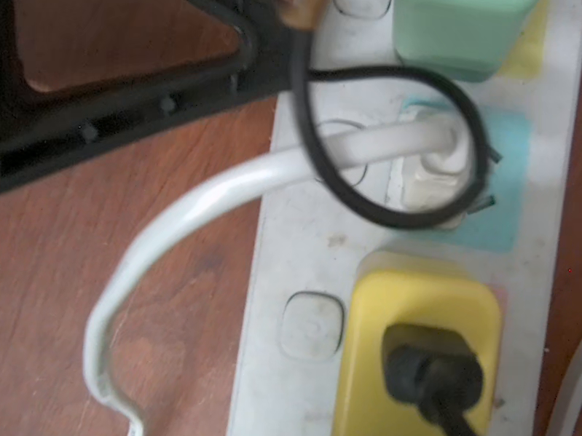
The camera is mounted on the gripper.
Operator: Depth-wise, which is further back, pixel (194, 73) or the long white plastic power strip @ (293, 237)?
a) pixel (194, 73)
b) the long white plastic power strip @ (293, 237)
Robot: b
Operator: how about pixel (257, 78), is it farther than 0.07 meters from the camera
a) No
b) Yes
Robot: b
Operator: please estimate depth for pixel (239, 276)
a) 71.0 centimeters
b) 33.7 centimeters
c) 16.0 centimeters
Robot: c
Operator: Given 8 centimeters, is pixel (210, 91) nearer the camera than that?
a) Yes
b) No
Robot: b
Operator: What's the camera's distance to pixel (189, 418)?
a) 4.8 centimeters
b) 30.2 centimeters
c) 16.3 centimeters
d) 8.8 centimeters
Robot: c
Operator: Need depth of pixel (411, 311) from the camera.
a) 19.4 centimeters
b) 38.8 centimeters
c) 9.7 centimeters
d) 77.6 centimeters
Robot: c
